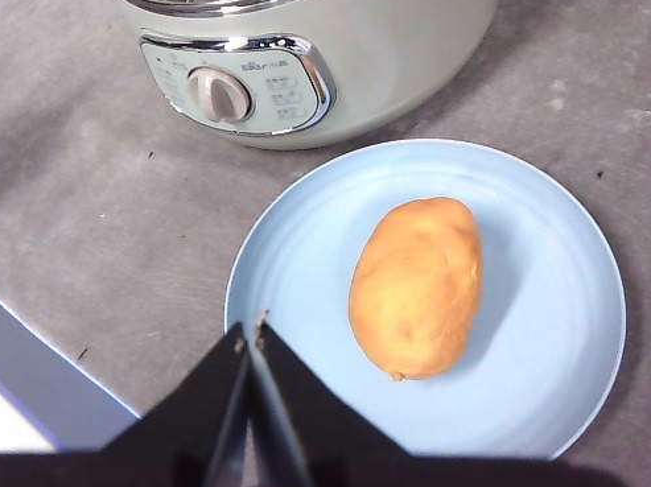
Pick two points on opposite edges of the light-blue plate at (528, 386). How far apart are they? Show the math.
Real span ≈ 19.7 cm
Edge pixels: (292, 184), (604, 400)
Apparent span = √((604 − 292)² + (400 − 184)²) = 379 px
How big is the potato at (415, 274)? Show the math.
Real span ≈ 8.8 cm
Edge pixels: (415, 201), (415, 378)
Apparent span = 378 − 201 = 177 px
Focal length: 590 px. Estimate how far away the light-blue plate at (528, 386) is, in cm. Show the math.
Distance from the camera = focal length × real span / apparent span = 590 × 19.7 / 379 = 30.7 cm
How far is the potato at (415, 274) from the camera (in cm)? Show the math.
Distance from the camera = focal length × real span / apparent span = 590 × 8.8 / 177 = 29.3 cm
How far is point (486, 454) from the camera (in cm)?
27.9
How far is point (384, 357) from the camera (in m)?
0.284
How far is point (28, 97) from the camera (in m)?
0.556
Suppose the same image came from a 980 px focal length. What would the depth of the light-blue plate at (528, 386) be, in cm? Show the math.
Distance from the camera = focal length × real span / apparent span = 980 × 19.7 / 379 = 50.9 cm
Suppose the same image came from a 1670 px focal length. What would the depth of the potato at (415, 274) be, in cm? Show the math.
Distance from the camera = focal length × real span / apparent span = 1670 × 8.8 / 177 = 83.0 cm
